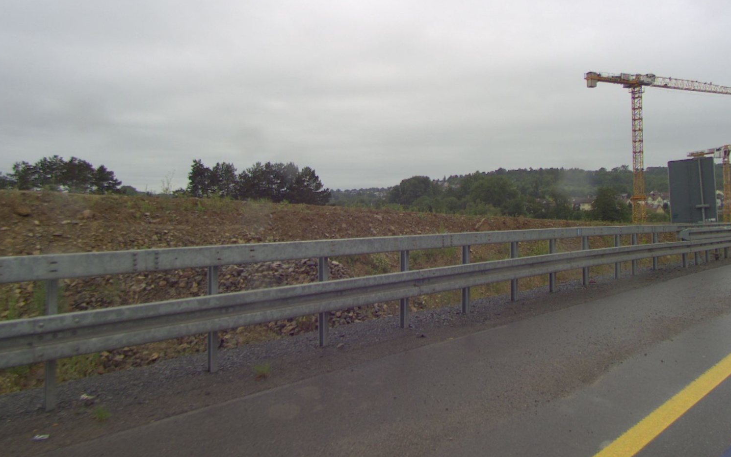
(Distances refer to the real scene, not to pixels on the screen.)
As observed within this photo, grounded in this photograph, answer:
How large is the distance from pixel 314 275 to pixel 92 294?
12.6 feet

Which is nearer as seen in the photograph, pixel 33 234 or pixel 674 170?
pixel 33 234

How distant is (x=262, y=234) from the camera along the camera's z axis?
1254 cm

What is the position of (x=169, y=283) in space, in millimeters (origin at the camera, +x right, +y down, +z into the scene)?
(-3464, 924, 8624)

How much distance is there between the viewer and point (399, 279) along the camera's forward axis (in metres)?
13.9

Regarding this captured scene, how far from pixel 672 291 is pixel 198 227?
991 cm

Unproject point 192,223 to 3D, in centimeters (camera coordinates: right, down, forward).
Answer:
(-417, -11, 1163)

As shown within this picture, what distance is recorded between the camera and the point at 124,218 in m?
10.7

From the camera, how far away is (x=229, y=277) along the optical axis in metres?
8.74

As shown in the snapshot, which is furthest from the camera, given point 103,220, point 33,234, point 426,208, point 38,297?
point 426,208

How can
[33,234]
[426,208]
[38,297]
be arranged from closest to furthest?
1. [38,297]
2. [33,234]
3. [426,208]

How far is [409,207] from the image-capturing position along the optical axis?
19.0 metres

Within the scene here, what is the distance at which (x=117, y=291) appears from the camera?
327 inches

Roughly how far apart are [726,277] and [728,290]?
82.3 inches

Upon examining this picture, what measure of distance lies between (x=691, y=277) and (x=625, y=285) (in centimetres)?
188

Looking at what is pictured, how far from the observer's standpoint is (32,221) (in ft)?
31.1

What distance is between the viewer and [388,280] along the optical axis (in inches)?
533

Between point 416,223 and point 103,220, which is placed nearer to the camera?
point 103,220

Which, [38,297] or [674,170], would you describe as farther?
[674,170]

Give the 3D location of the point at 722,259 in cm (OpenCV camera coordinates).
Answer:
(1074, 87, 1493)

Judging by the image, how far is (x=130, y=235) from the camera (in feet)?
33.7

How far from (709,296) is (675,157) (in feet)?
31.2

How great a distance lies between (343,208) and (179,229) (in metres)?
6.30
